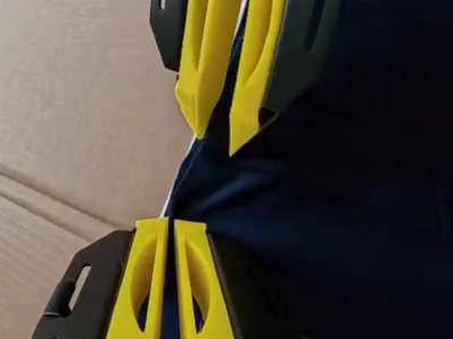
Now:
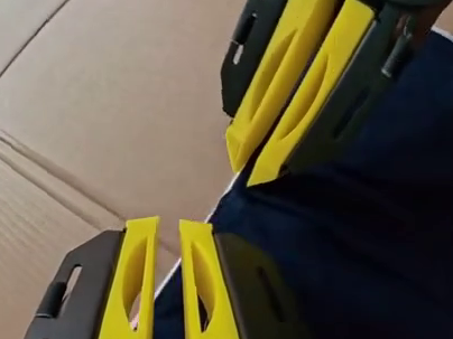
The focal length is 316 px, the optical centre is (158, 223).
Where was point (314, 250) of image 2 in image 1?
[295, 212]
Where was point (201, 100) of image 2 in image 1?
[146, 62]
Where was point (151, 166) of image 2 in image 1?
[105, 148]
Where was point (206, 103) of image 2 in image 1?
[151, 64]
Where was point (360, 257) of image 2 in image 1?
[352, 212]
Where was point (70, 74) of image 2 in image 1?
[10, 68]
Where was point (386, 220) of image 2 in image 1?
[377, 162]
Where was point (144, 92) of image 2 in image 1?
[85, 68]
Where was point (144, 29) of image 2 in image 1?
[76, 1]
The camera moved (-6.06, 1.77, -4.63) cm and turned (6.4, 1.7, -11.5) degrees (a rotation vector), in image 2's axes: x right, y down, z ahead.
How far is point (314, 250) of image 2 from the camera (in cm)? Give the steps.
In image 1: (295, 212)
Lens distortion: too large to triangulate
Depth by eye ≈ 35.7 cm
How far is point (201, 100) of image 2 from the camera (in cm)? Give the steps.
In image 1: (146, 62)
Lens distortion: too large to triangulate
Depth by eye ≈ 50.8 cm
